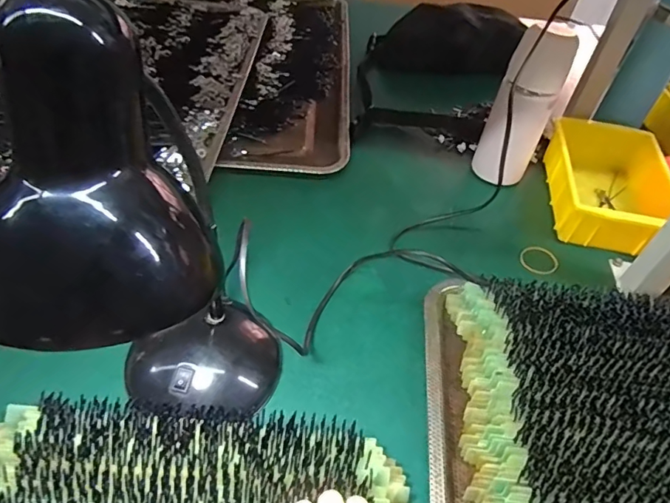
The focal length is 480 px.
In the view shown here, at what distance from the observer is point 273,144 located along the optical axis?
0.67 meters

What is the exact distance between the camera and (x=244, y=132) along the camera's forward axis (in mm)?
671

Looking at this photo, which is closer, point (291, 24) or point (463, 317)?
point (463, 317)

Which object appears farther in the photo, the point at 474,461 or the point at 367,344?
the point at 367,344

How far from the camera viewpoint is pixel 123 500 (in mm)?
331

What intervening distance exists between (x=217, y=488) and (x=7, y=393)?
8.12 inches

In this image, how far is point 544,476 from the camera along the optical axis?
36.4cm

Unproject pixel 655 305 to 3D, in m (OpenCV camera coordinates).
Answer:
(0.330, 0.056, 0.495)

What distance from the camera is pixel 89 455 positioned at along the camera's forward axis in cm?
34.9

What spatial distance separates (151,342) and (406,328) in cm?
25.0

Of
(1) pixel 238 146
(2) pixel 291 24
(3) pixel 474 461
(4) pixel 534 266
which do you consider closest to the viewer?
(3) pixel 474 461

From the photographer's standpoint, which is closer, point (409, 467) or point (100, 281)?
point (100, 281)

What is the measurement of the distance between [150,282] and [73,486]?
236 mm

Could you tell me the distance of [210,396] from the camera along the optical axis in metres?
0.39

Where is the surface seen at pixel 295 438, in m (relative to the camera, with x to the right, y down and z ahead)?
(-0.032, 0.147, 0.375)

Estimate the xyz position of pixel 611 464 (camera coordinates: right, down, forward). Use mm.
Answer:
(216, 166, 374)

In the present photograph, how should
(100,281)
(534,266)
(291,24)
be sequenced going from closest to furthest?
(100,281)
(534,266)
(291,24)

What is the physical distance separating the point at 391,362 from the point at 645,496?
0.722 ft

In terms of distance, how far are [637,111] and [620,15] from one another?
151mm

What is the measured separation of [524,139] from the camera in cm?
60.9

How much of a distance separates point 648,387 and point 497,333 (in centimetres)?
13.1

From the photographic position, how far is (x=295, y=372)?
44.1 cm

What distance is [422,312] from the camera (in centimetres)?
50.1
